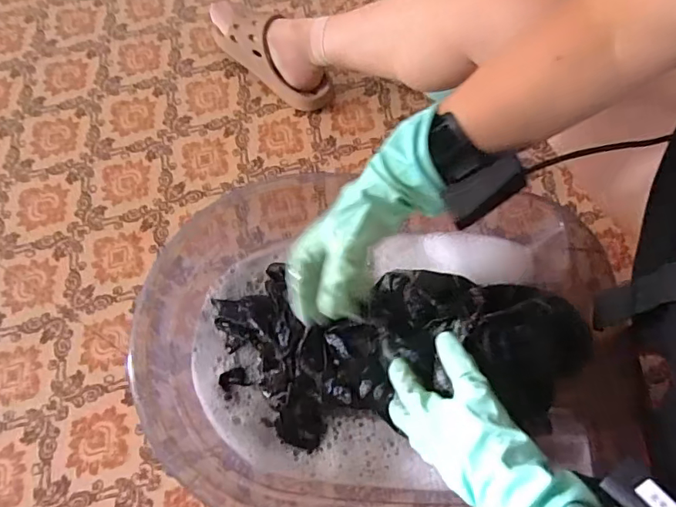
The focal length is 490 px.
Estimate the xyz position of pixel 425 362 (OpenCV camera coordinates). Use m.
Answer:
(0.093, 0.116, 0.516)

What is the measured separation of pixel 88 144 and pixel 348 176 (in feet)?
1.383

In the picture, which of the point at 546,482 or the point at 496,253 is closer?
the point at 546,482

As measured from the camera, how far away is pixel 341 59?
71.9cm

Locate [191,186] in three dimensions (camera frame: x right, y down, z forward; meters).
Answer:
(-0.228, -0.104, 0.757)

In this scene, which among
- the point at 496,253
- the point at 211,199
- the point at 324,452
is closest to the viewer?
the point at 324,452

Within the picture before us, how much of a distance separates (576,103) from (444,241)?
295mm

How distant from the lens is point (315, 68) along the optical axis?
0.772 metres

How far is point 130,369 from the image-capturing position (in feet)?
2.102

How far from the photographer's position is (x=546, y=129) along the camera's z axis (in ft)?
1.258

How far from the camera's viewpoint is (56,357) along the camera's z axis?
65.2 centimetres

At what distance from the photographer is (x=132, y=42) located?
86.1 centimetres

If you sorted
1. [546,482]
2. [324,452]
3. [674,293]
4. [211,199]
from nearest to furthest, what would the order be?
[546,482]
[674,293]
[324,452]
[211,199]

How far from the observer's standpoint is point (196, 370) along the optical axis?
23.31 inches

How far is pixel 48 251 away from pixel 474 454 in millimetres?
645

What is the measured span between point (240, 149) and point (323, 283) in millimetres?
405

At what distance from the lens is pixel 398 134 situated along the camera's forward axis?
0.422m

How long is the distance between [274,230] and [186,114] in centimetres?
26.4

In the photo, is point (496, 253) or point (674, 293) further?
point (496, 253)

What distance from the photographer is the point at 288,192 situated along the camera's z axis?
0.755m

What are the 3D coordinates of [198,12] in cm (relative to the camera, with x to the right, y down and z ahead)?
(-25.7, -44.3, 89.5)

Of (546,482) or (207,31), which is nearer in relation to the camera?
(546,482)

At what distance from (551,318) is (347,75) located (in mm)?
560
